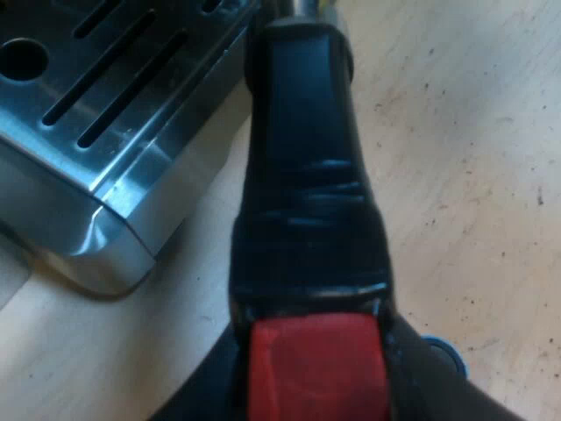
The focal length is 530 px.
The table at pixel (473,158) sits 29 cm from the camera.
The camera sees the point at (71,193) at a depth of 19 cm.
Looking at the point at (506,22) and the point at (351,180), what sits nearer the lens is the point at (351,180).
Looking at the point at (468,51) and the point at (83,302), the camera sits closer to the point at (83,302).
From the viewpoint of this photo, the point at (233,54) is 23 cm away.
